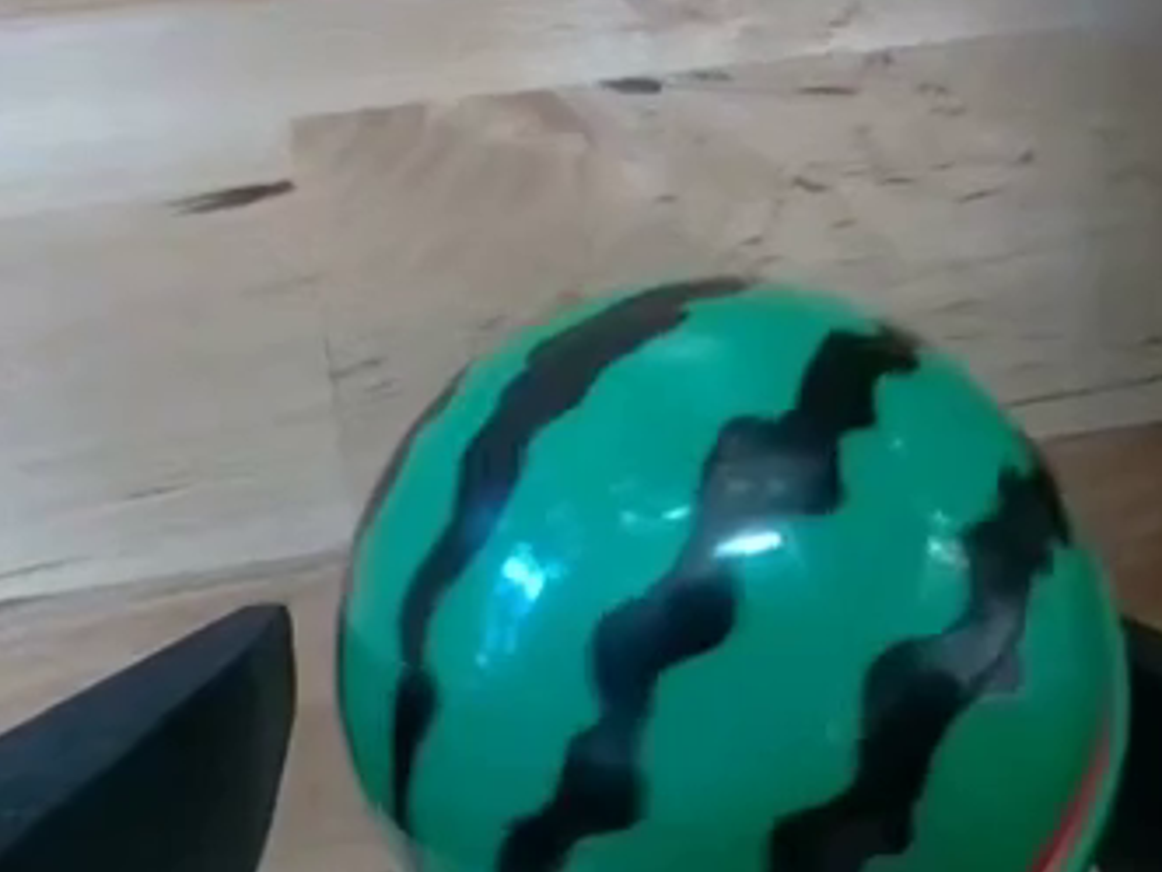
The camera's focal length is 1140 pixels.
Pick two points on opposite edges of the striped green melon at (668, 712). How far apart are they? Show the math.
Actual size ≈ 5.0 cm
Opposite edges: (397, 848), (1060, 516)
Size in pixels = √((1060 - 397)² + (848 - 516)²) = 741 px
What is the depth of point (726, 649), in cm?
6.7
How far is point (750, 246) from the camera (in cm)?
12.0
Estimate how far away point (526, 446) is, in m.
0.073
